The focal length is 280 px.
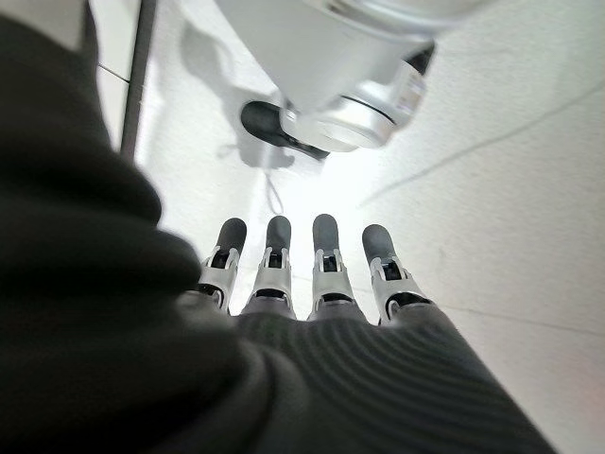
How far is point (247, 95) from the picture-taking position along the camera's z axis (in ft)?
1.684

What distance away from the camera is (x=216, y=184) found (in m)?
0.533

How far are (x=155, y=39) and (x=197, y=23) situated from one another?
0.080 meters

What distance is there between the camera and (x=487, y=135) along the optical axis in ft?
1.637

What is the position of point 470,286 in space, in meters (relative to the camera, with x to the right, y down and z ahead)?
(0.366, 0.109, 0.529)

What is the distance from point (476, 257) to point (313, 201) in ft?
1.060

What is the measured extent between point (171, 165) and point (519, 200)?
2.115 feet

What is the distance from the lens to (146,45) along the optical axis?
498 millimetres

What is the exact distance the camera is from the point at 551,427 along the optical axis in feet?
1.799

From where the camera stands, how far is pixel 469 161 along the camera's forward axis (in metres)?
0.506

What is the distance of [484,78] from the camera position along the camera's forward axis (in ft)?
1.601

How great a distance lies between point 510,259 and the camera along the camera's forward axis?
0.519 metres

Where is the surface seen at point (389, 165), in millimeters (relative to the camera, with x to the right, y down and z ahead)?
(208, -115, 517)

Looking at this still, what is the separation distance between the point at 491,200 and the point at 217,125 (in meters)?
0.520

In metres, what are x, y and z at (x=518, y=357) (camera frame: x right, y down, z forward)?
(0.470, 0.251, 0.537)

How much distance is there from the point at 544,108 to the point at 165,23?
68.8 centimetres

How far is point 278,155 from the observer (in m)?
0.524

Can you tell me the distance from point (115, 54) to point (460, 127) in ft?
1.880
